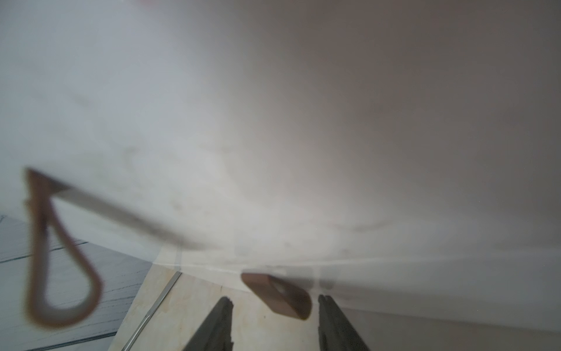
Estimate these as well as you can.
Give the depth of the spot at pixel (133, 316) relative to the camera.
A: 0.336 m
B: 0.632 m

A

depth check: the spot at pixel (312, 329) beyond the spot at pixel (174, 281)?
A: Yes
B: No

B

Along the optical axis, what's the offset from the spot at pixel (276, 319) to the spot at pixel (133, 274)?
A: 0.249 m
B: 0.672 m
C: 0.409 m

A

Seen from the camera, which is farther off, the spot at pixel (84, 334) or the spot at pixel (441, 330)?
A: the spot at pixel (441, 330)
B: the spot at pixel (84, 334)

B

